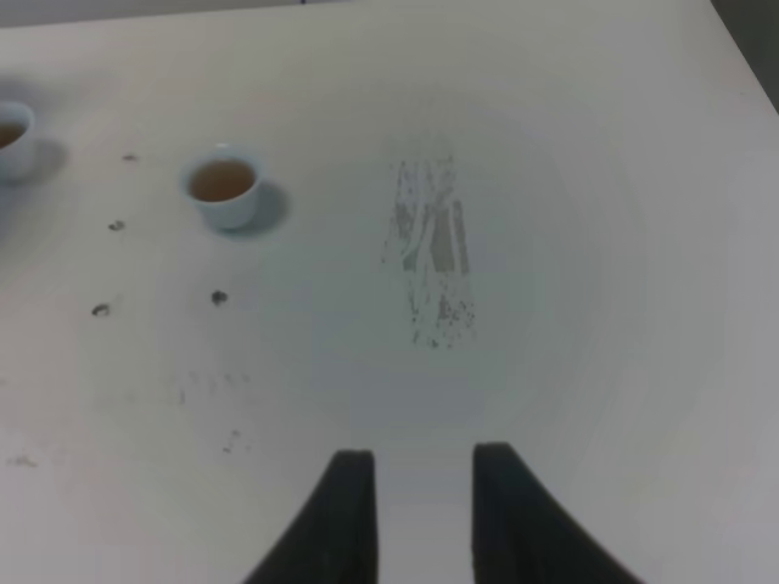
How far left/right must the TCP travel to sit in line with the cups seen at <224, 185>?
Left: 11.2 cm.
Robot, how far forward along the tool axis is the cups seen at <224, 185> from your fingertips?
38.7 cm.
